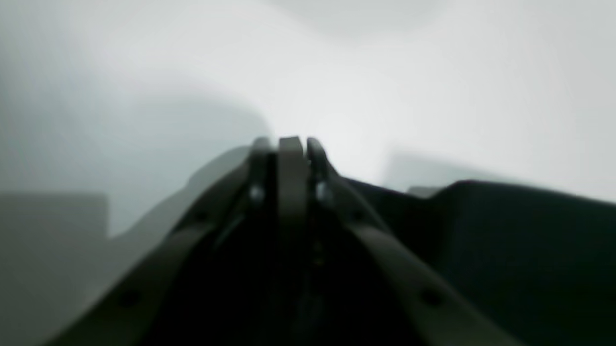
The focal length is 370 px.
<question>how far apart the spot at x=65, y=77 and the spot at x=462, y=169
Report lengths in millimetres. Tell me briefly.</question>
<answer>About 139 mm apart.</answer>
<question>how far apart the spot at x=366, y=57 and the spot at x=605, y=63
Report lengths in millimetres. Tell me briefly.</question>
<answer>About 97 mm apart.</answer>
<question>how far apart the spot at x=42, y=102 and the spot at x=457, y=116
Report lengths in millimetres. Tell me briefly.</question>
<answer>About 141 mm apart.</answer>
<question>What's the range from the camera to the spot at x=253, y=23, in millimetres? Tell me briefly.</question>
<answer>Approximately 124 mm.</answer>
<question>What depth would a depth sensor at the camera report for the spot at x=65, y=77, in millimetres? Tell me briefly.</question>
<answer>Around 111 mm.</answer>
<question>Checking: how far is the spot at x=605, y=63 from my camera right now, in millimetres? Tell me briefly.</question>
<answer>I'd estimate 148 mm.</answer>
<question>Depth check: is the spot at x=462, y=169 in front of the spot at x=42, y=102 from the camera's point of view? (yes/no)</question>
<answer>no</answer>
